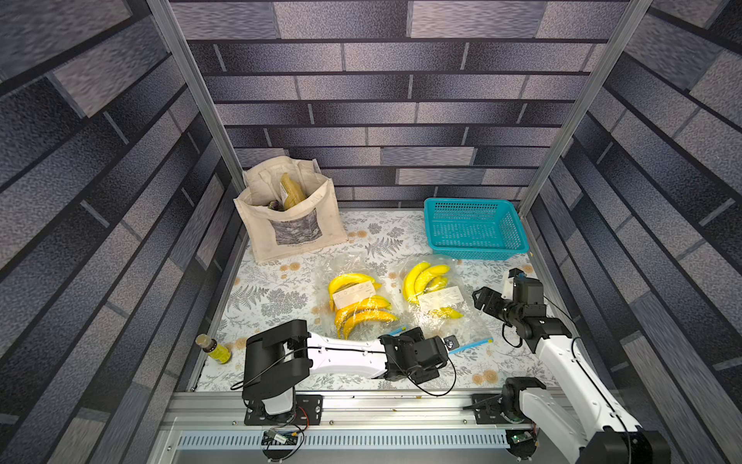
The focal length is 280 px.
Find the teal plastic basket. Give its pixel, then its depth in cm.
(458, 228), 117.3 cm
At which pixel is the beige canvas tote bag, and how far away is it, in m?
(316, 222), 0.984 m
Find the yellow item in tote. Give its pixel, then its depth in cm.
(296, 195), 95.2 cm
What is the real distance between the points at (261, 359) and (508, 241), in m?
0.948
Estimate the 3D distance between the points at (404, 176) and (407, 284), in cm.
45.9
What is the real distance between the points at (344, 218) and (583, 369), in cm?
92.9
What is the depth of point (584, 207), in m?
0.900
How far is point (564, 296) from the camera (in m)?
1.015
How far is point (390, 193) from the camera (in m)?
1.215
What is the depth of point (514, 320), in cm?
68.0
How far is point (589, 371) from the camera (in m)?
0.494
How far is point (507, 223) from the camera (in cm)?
110.4
